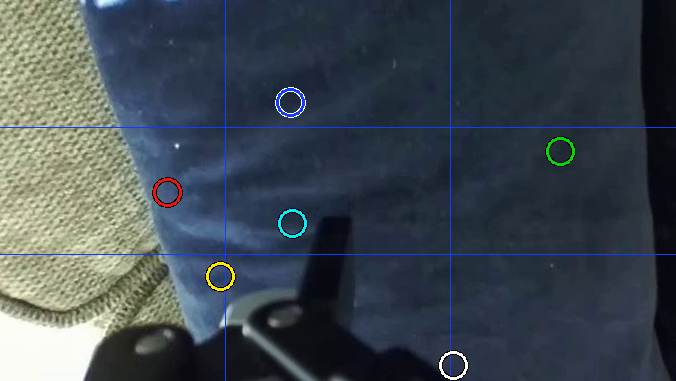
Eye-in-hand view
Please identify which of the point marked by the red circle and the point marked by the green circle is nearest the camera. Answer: The point marked by the green circle.
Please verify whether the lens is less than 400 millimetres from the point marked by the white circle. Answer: Yep.
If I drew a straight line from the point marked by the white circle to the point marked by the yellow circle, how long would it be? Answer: 76 millimetres.
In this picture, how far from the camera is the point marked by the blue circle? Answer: 204 millimetres.
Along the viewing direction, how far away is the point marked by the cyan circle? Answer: 215 millimetres.
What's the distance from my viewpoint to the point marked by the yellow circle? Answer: 234 millimetres.
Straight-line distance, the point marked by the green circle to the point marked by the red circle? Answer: 121 millimetres.
